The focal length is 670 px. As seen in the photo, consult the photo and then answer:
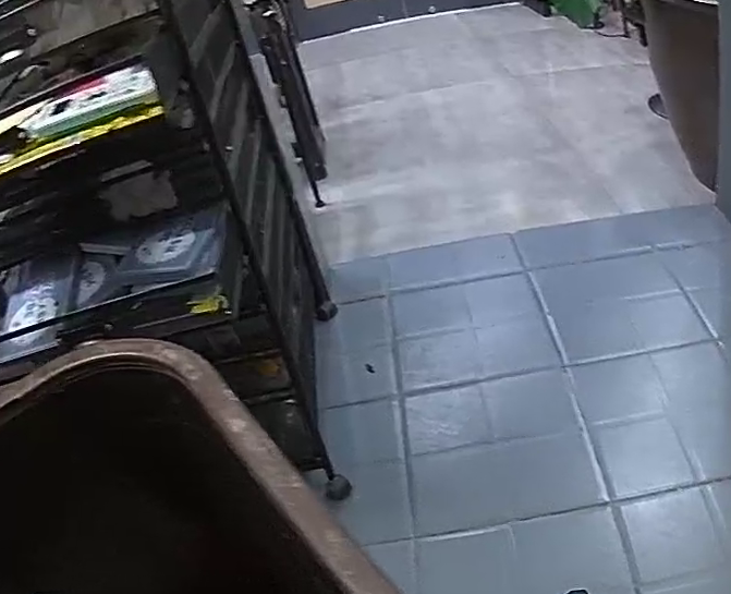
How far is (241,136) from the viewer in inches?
32.42

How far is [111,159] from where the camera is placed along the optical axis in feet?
2.33

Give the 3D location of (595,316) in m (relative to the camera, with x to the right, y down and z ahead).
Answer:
(0.446, 0.026, 1.256)

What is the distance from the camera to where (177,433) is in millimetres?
304

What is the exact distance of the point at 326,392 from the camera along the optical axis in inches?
48.44

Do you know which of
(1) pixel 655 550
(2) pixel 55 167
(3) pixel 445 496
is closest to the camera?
(2) pixel 55 167

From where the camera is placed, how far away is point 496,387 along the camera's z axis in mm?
1153

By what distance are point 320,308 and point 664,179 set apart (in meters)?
1.14

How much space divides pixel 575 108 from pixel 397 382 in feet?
5.39

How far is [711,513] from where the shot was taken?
33.18 inches

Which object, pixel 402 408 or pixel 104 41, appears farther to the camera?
pixel 402 408

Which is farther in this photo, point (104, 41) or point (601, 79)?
point (601, 79)

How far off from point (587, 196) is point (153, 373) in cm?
174.4

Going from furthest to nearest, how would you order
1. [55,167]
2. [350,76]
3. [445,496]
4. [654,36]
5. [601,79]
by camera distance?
1. [350,76]
2. [601,79]
3. [654,36]
4. [445,496]
5. [55,167]

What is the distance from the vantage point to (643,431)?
3.282ft

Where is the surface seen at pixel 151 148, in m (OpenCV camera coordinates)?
(-0.231, -0.171, 0.708)

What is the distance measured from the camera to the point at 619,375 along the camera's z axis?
1.11 meters

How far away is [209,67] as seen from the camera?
72.4 cm

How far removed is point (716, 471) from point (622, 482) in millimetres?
154

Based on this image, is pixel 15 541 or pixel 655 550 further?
pixel 655 550

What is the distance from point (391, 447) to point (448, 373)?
0.20m

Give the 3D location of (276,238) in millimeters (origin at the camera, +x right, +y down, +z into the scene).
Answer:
(-126, -86, 954)

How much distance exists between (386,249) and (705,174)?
3.143 feet
